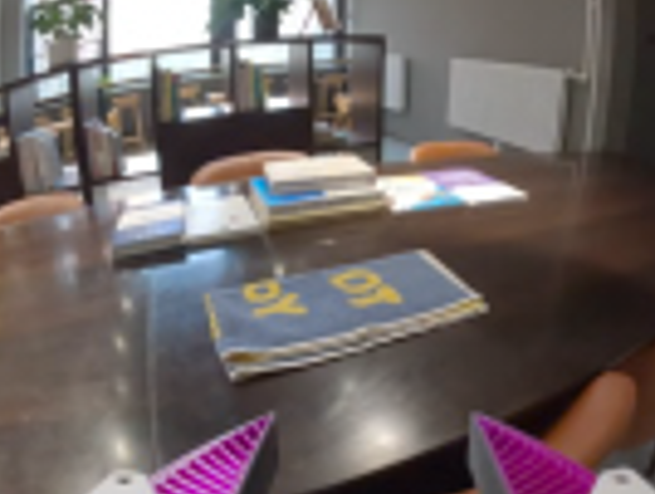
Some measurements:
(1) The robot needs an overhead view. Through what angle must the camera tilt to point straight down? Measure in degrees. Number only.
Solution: 64
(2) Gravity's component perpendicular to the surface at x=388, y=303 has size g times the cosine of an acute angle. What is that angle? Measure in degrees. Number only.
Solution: 3
